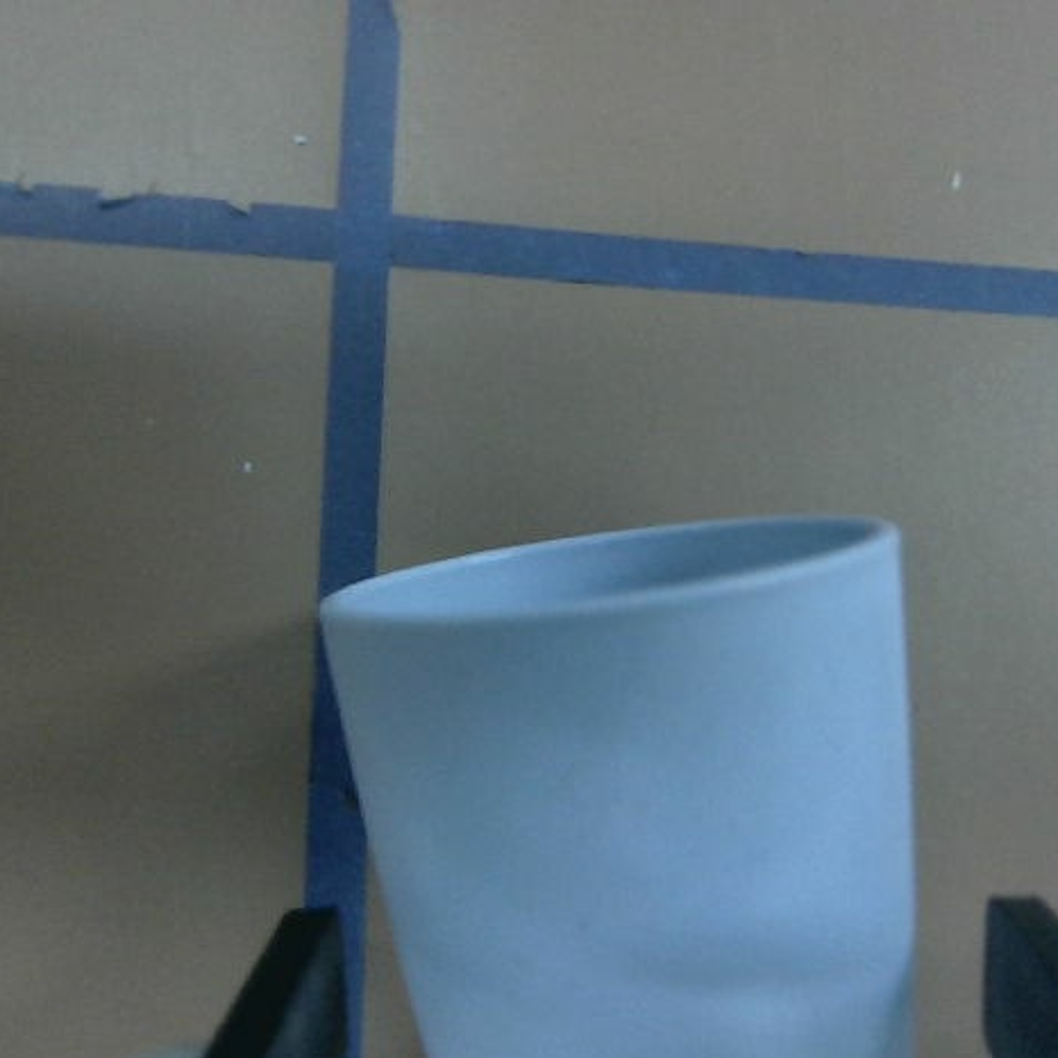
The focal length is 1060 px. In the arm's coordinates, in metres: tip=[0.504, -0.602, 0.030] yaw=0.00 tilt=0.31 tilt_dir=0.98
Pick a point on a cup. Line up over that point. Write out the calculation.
Cup: at (632, 798)
Going straight down, the gripper lands at: (657, 928)
Error right in the image ~ -0.005 m
Error up in the image ~ 0.020 m
Image right, in the arm's axes = (cos(yaw), sin(yaw)) = (cos(0.00), sin(0.00)) = (1.000, 0.000)
Image up, in the arm's axes = (-sin(yaw), cos(yaw)) = (0.000, 1.000)
Move = error right * image right + error up * image up = -0.005 * (1.000, 0.000) + 0.020 * (0.000, 1.000) = (-0.005, 0.020) m
Goal = tip + move = (0.504, -0.602) + (-0.005, 0.020) = (0.499, -0.582) m
Distance to move = sqrt((-0.005)**2 + 0.020**2) = 0.021 m
Lined up before moving (within 0.02 m)? 0.021 >= 0.02, so no
